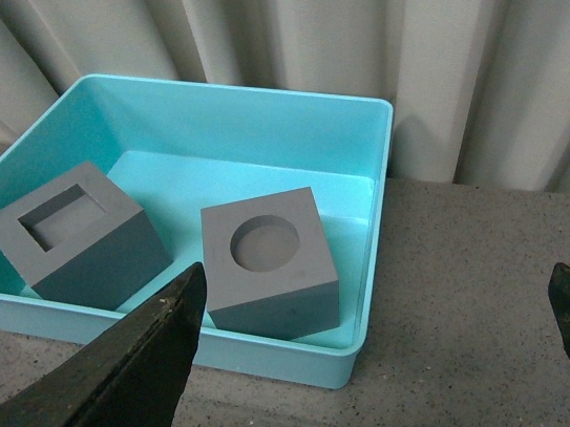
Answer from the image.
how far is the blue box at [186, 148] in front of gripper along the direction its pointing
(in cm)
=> 35.4
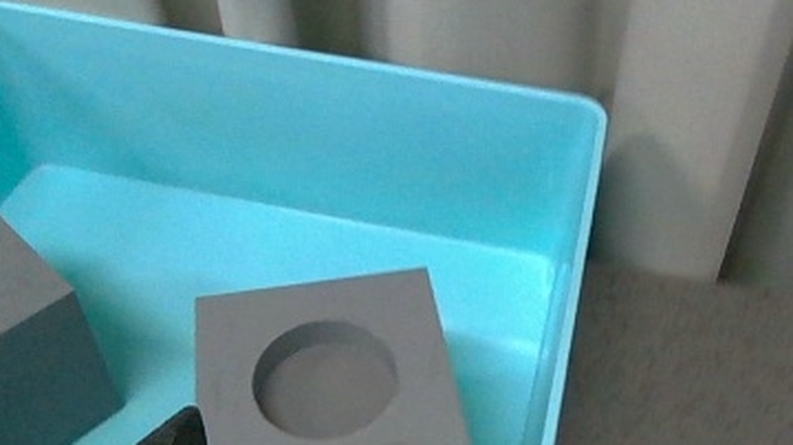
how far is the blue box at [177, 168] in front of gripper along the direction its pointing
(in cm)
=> 35.3
